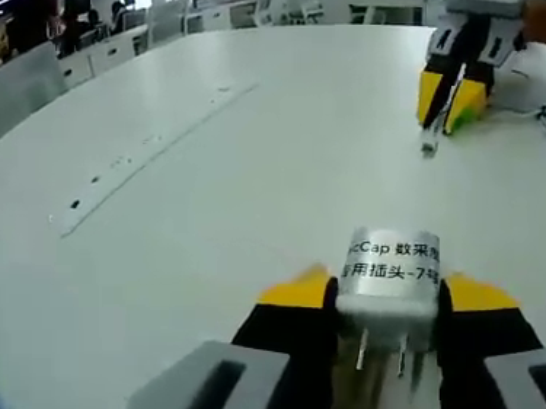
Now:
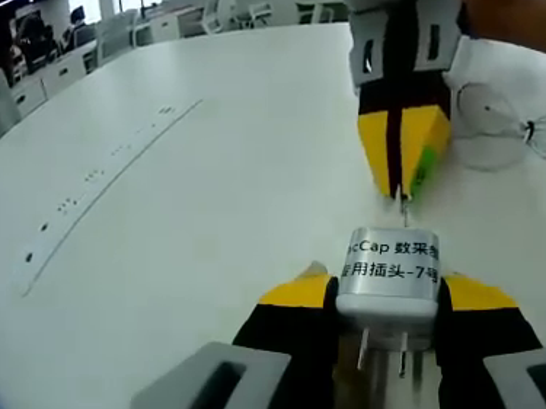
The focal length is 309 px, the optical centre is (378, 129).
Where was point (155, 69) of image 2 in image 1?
[204, 57]
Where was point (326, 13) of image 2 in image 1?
[379, 16]
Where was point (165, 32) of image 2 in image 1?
[216, 23]
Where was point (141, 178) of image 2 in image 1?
[192, 150]
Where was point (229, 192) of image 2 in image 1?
[275, 168]
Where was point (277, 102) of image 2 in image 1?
[326, 94]
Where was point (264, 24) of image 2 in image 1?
[315, 22]
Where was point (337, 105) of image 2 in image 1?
[382, 101]
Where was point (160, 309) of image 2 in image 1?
[197, 261]
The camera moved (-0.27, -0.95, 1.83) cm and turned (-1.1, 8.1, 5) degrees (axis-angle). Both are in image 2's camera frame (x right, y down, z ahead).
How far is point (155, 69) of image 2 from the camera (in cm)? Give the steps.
Same point in image 1: (204, 57)
Lens distortion: too large to triangulate
Depth by eye ~ 46.9 cm
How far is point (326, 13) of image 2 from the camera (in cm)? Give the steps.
Same point in image 1: (379, 16)
Lens distortion: too large to triangulate
Depth by eye ~ 207.6 cm
